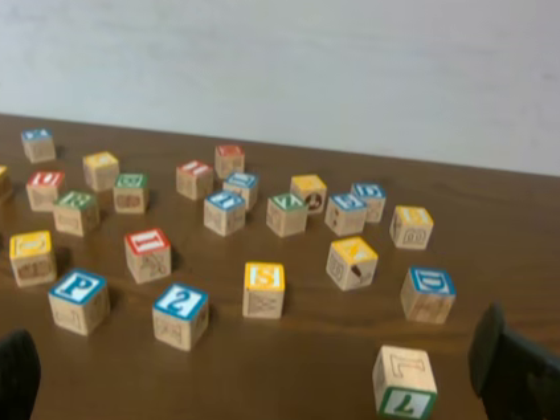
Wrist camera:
The range from the camera to the wall at (362, 56) is 0.555 m.
Going straight from the wall at (362, 56) to pixel (137, 302) covers 0.412 m.
Taking depth into account, pixel (467, 41) and pixel (4, 16) are 0.606 m apart.
The camera's distance to pixel (4, 16) comes out to 0.557 m.
Along the camera's viewing axis, pixel (547, 37) is 0.533 m out.
Of pixel (227, 416) and pixel (486, 92), the more distant from the viewpoint is pixel (486, 92).
The z-distance from the camera to pixel (137, 302) is 0.329 m.
